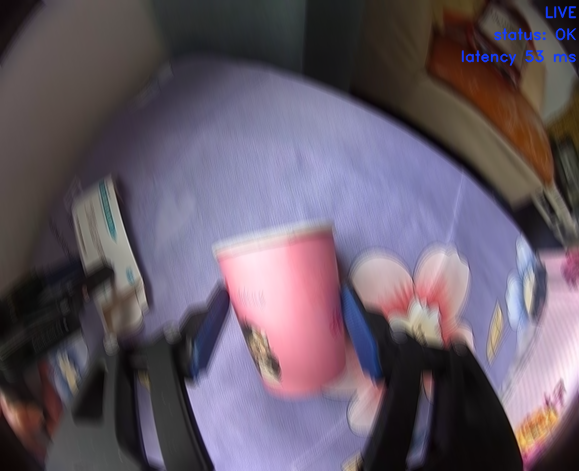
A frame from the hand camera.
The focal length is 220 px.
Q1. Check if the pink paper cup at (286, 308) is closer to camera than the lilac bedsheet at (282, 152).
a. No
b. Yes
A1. b.

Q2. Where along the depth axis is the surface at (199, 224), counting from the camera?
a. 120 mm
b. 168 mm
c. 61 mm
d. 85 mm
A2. b.

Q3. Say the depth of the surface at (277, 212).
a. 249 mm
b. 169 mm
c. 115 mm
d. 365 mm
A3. b.

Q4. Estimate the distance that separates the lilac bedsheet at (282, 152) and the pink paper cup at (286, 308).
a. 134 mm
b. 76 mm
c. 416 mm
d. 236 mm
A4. a.

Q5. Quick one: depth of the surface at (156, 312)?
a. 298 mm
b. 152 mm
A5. b.

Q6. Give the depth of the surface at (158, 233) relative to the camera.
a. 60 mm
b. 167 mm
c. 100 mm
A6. b.

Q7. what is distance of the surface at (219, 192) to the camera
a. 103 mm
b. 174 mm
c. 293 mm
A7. b.

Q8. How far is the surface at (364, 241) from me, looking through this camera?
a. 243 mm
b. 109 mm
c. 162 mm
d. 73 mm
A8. c.

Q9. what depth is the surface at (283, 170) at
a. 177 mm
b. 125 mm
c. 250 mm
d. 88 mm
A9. a.

